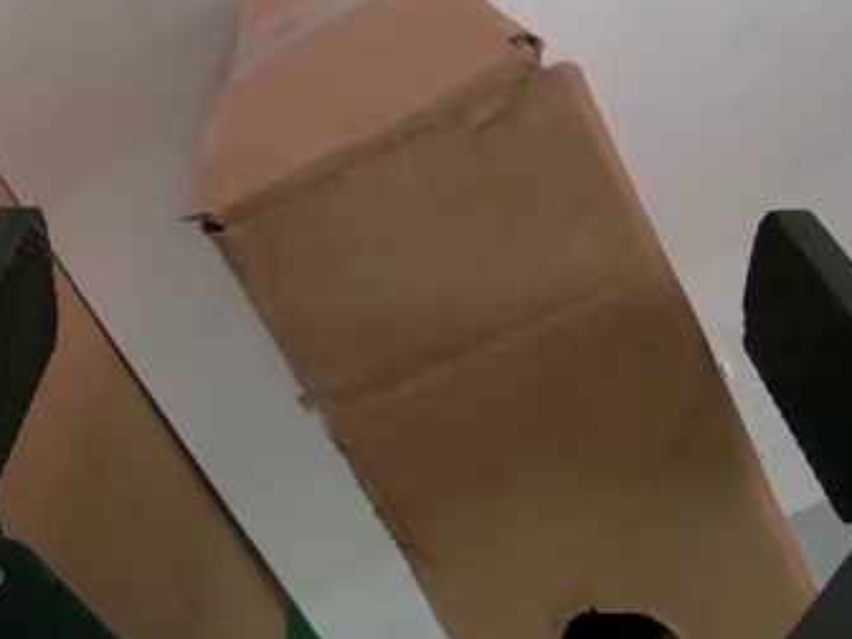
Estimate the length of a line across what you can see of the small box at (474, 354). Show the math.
True size ≈ 5.0 cm
Edges: (330, 435), (662, 249)
Apparent size = √((662 - 330)² + (435 - 249)²) = 381 px
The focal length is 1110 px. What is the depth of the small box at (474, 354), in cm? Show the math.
Depth = focal length × true size / apparent size = 1110 × 5.0 / 381 = 14.6 cm
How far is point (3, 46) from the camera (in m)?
0.381
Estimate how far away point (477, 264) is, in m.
0.142
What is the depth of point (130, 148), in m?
0.398
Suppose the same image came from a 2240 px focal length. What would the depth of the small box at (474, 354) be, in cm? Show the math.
Depth = focal length × true size / apparent size = 2240 × 5.0 / 381 = 29.4 cm
